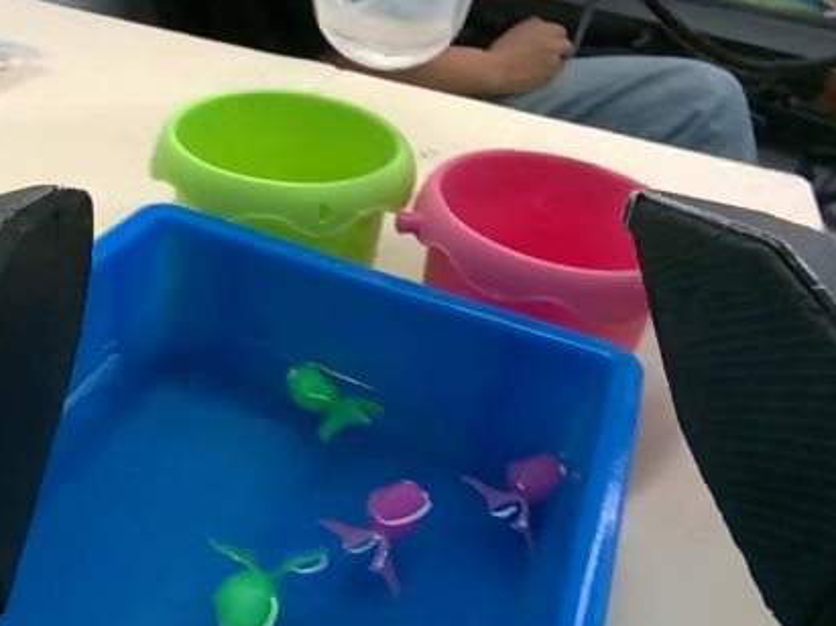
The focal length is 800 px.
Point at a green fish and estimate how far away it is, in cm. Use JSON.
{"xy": [312, 387], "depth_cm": 31.7}
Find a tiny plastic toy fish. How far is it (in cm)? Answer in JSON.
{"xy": [533, 478], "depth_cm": 28.2}
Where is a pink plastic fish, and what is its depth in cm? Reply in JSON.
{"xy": [397, 509], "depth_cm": 28.0}
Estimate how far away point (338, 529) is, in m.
0.273
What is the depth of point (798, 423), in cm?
6.7
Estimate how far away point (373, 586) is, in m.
0.254
